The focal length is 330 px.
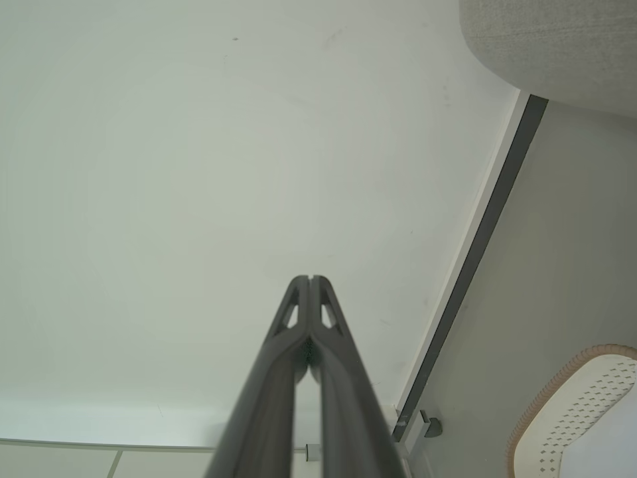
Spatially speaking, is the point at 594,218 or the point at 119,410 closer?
the point at 594,218

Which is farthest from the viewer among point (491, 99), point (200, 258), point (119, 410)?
point (119, 410)

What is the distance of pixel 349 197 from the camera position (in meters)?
0.71

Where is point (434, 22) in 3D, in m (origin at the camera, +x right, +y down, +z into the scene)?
(0.196, -0.369, 0.576)

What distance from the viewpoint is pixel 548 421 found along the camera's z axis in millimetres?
435

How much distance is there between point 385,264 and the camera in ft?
2.63

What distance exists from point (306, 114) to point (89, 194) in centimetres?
47.1

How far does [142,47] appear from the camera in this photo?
554mm

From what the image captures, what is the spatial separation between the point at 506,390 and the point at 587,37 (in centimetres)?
70.0

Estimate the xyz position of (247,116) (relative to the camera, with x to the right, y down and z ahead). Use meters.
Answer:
(-0.134, -0.228, 0.620)

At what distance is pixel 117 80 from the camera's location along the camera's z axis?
572 millimetres

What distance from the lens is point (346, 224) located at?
74.2 cm

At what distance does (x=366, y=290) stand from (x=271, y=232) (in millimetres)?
292

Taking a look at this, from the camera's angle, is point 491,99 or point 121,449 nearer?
point 491,99

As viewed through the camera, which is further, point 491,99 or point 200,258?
point 200,258

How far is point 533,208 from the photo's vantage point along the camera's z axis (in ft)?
2.19

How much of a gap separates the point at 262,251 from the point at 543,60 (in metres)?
0.61

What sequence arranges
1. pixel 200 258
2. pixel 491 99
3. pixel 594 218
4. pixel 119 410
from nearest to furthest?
pixel 594 218 < pixel 491 99 < pixel 200 258 < pixel 119 410

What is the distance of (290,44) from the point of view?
57.3cm

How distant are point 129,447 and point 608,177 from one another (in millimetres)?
1182

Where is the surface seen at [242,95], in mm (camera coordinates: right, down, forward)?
(-140, -259, 603)

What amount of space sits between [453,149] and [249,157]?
415 mm

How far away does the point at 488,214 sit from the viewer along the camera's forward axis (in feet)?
2.46
